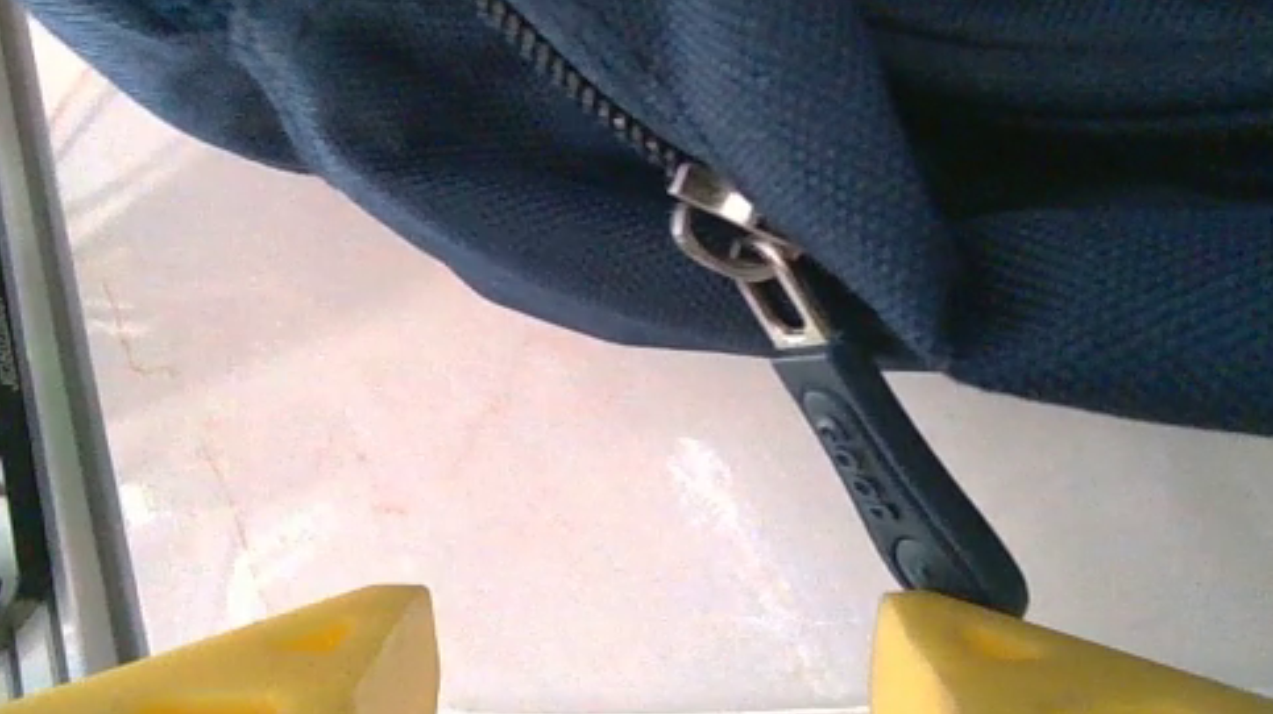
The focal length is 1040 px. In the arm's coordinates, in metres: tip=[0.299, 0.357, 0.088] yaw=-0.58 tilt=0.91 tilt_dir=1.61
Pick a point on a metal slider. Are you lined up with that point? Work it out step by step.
Metal slider: at (739, 270)
Spot straight below the gripper: (952, 590)
Gap right in the image: about 0.013 m (measured parallel to the ground, though from here the point appears left of the landing spot)
Gap up in the image: about 0.031 m
Image right, in the arm's axes = (cos(yaw), sin(yaw)) = (cos(-0.58), sin(-0.58)) = (0.836, -0.548)
Image up, in the arm's axes = (-sin(yaw), cos(yaw)) = (0.548, 0.836)
Move = gap right * image right + gap up * image up = 0.013 * (0.836, -0.548) + 0.031 * (0.548, 0.836) = (0.028, 0.019) m
Goal = tip + move = (0.299, 0.357) + (0.028, 0.019) = (0.327, 0.376) m
Distance to move = sqrt(0.028^2 + 0.019^2) = 0.034 m
Lined up (within 0.02 m)? 0.034 >= 0.02, so no
